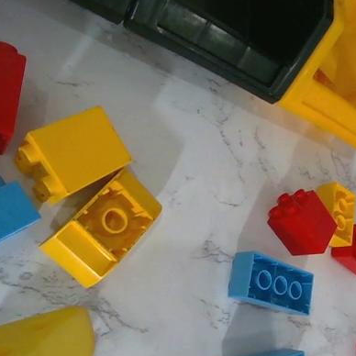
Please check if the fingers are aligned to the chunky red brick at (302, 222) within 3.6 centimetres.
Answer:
No
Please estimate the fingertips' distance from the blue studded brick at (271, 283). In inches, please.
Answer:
6.1 inches
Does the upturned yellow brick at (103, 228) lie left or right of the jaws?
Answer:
Left
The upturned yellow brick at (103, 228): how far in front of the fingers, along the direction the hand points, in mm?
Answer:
84 millimetres
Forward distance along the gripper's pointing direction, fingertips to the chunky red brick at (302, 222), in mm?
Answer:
159 millimetres
